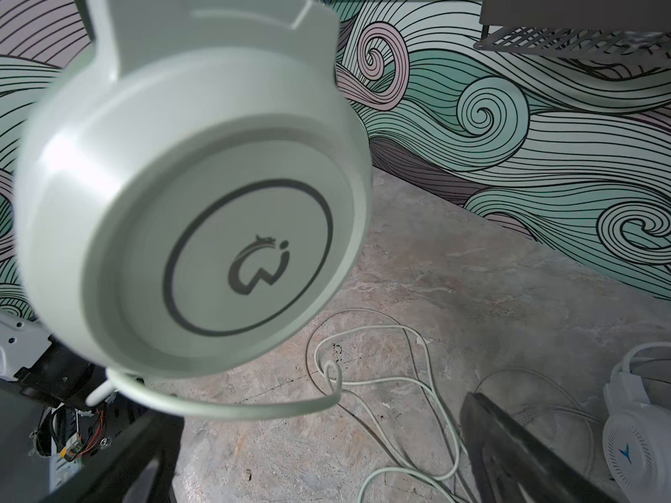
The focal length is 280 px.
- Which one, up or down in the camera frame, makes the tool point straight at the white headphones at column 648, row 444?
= down
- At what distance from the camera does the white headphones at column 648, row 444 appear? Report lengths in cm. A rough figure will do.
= 27
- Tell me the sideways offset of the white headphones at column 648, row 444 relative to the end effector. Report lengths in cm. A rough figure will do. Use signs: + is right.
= +32
